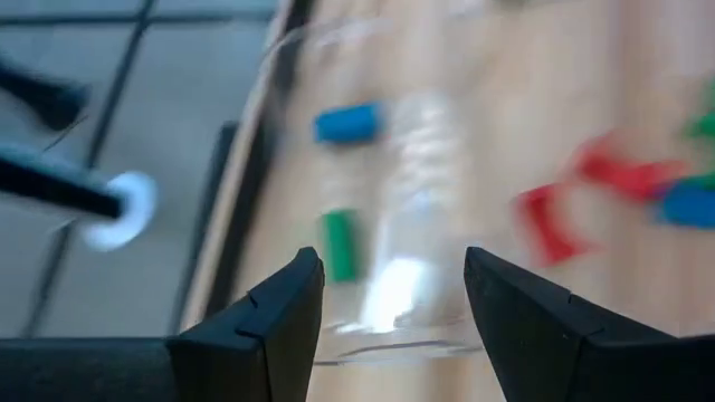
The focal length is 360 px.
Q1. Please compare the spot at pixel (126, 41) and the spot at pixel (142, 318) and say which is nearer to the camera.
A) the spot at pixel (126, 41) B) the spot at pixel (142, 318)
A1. B

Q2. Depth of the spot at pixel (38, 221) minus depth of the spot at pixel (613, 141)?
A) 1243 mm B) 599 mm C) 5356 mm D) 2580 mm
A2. A

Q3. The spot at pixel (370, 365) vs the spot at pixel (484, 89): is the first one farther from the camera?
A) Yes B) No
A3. B

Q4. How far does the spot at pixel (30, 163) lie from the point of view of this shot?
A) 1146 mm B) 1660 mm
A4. A

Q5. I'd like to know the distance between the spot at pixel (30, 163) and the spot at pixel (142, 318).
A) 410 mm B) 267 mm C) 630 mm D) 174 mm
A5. C

